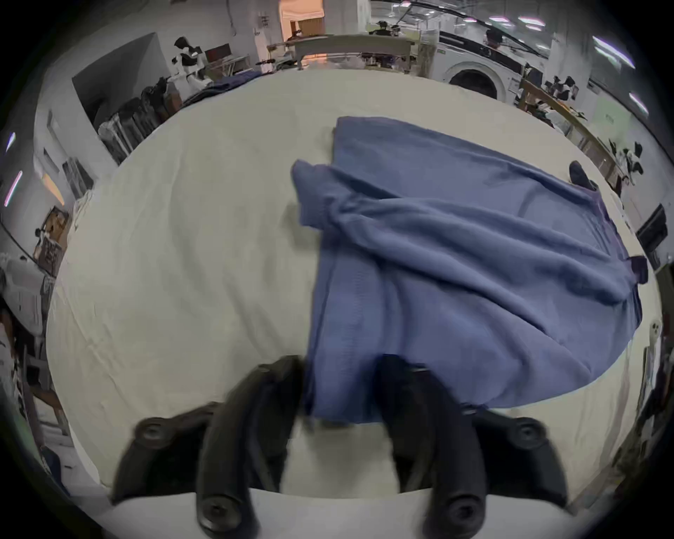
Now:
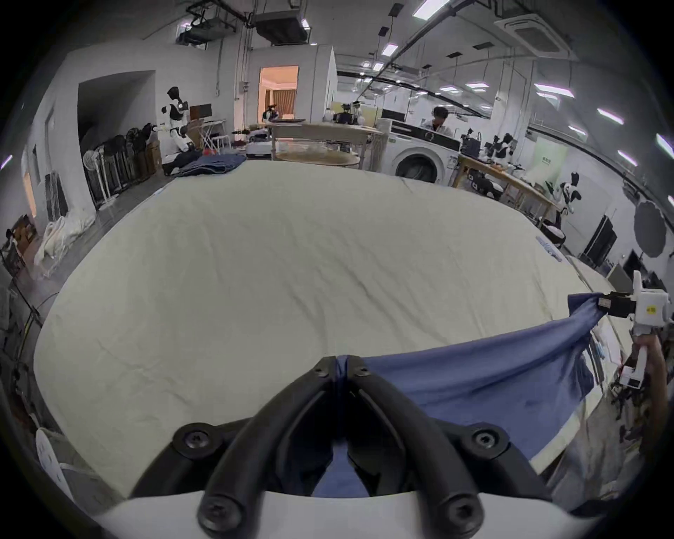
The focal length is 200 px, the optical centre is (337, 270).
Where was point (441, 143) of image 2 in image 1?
[500, 62]
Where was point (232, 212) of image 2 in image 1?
[224, 124]
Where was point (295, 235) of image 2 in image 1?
[296, 131]
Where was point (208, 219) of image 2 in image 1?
[196, 138]
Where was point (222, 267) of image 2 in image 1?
[189, 188]
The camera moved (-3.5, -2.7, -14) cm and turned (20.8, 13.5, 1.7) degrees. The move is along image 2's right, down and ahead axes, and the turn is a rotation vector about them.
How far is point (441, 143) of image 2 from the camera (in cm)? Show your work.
Match in image 1: (500, 62)
Lens distortion: too large to triangulate
Estimated depth ≈ 117.9 cm
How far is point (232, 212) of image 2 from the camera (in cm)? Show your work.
Match in image 1: (224, 124)
Lens distortion: too large to triangulate
Estimated depth ≈ 44.1 cm
